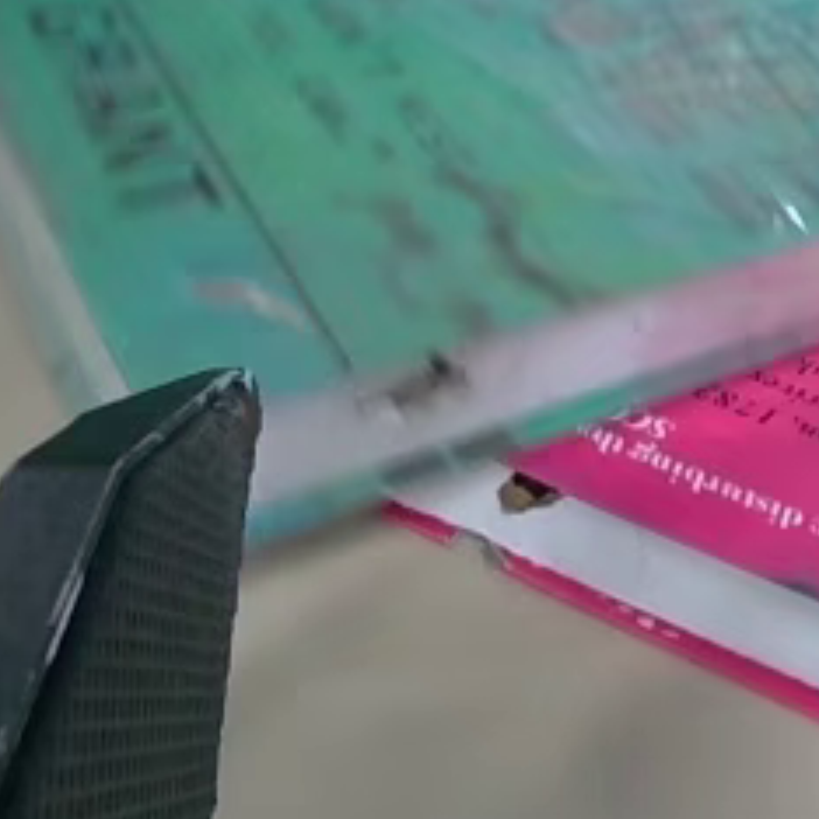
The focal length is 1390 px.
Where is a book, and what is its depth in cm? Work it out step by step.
Position in the image: (768, 523)
Edge pixels: (700, 392), (813, 717)
Apparent size = √((813 − 700)² + (717 − 392)²) = 344 px
Actual size ≈ 5.6 cm
Depth = focal length × actual size / apparent size = 1390 × 5.6 / 344 = 22.6 cm
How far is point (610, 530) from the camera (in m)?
0.224
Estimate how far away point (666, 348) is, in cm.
22.5
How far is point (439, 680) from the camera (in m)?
0.217
